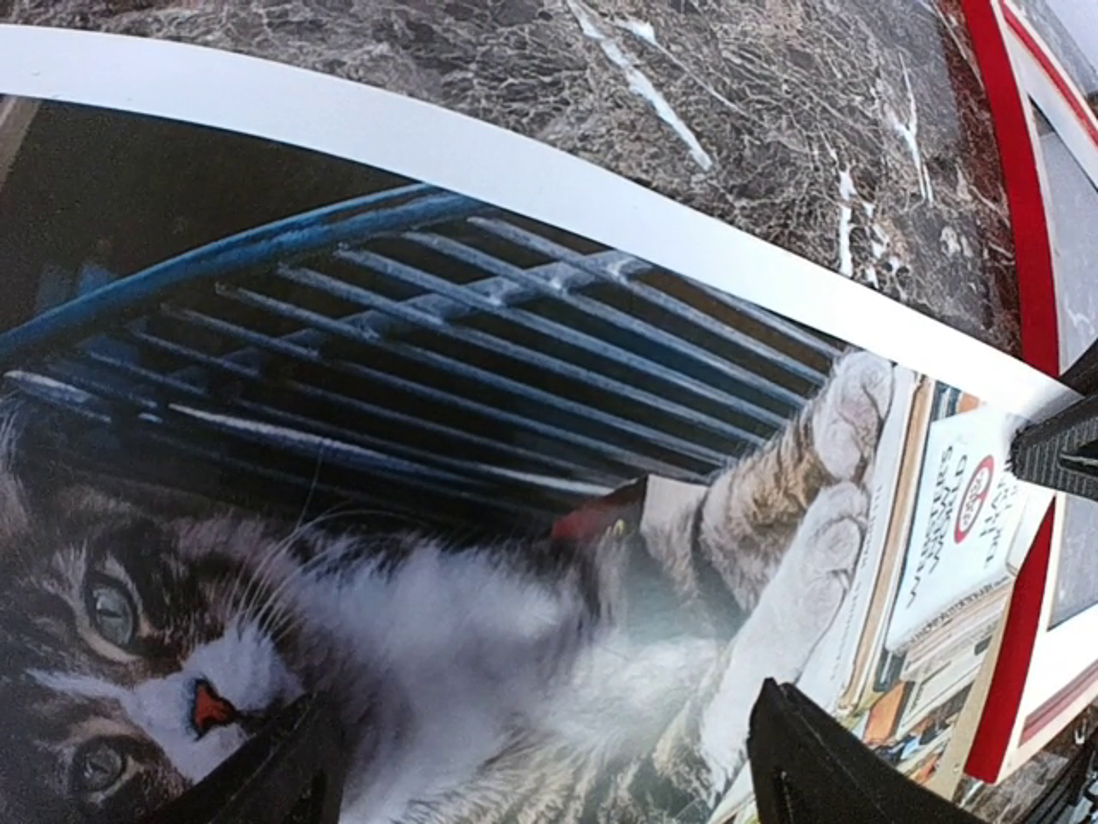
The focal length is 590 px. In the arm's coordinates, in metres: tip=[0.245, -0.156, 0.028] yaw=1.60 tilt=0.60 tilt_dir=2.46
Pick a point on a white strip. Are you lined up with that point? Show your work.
White strip: pixel (177, 81)
Going straight down, the gripper lands at: (513, 689)
Error right in the picture ≈ -0.066 m
Error up in the picture ≈ 0.121 m
Picture right, in the arm's axes = (cos(yaw), sin(yaw)) = (cos(1.60), sin(1.60)) = (-0.029, 1.000)
Picture up, in the arm's axes = (-sin(yaw), cos(yaw)) = (-1.000, -0.029)
Move = error right × picture right + error up × picture up = -0.066 × (-0.029, 1.000) + 0.121 × (-1.000, -0.029) = (-0.119, -0.070) m
Target = tip + move = (0.245, -0.156) + (-0.119, -0.070) = (0.126, -0.226) m
Length of the move = √((-0.119)² + (-0.070)²) = 0.138 m
Lined up (within 0.02 m)? 0.138 ≥ 0.02, so no
